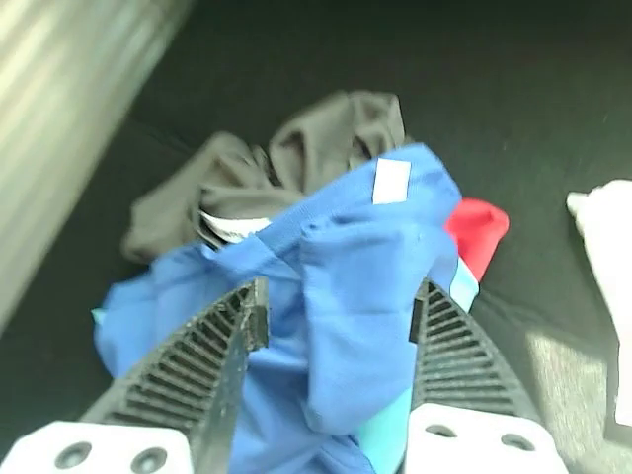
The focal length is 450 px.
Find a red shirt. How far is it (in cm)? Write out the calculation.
Pixel: (476, 232)
Opposite edges: (460, 258), (489, 204)
Size in pixels = √((489 − 460)² + (258 − 204)²) = 61 px
Real size ≈ 4.1 cm
Distance = focal length × real size / size in pixels = 450 × 4.1 / 61 = 30.2 cm
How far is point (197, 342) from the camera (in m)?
0.104
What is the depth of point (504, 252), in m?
0.298
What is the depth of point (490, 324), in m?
0.287
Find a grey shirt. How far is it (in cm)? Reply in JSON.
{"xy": [295, 157], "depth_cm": 36.4}
